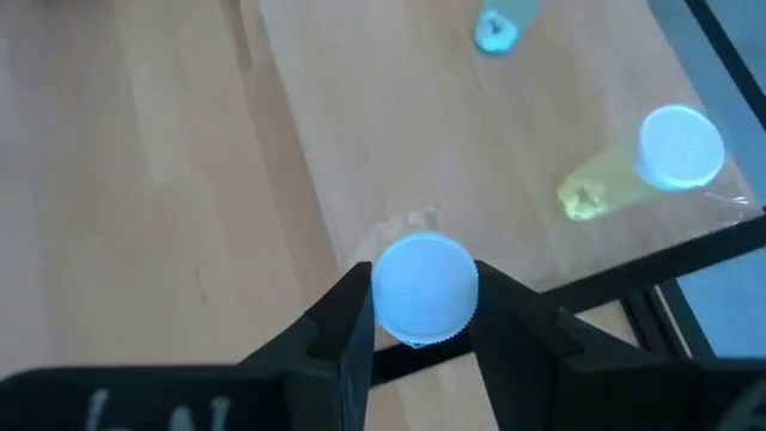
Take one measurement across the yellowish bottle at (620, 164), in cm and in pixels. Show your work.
True span ≈ 6.2 cm
Endpoints: (562, 182), (719, 135)
Apparent span = √((719 − 562)² + (182 − 135)²) = 164 px
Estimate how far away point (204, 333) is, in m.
0.299
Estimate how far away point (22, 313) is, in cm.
29.8
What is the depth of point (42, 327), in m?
0.296
